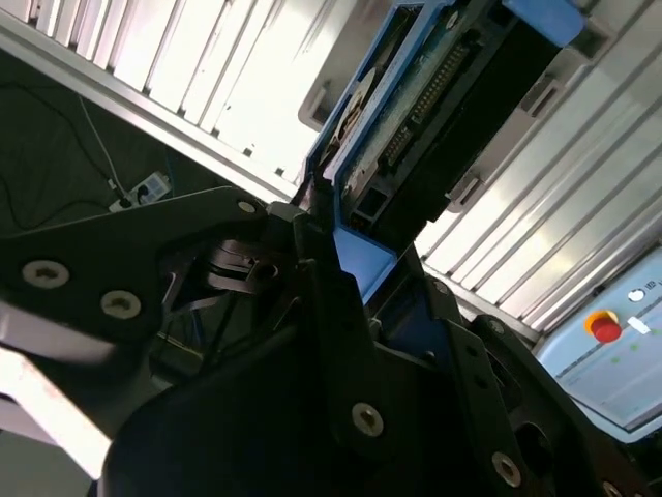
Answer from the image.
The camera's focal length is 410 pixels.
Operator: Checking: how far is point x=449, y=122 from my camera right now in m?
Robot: 0.107 m
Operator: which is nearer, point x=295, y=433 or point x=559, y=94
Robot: point x=295, y=433
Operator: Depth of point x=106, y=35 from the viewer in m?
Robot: 0.401 m
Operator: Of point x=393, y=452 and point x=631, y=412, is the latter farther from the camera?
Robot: yes
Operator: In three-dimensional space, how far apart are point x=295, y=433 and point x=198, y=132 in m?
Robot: 0.428 m
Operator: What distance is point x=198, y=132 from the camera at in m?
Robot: 0.441 m
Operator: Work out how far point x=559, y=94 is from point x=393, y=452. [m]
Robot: 0.409 m
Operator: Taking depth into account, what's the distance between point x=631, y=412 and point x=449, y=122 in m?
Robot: 0.638 m
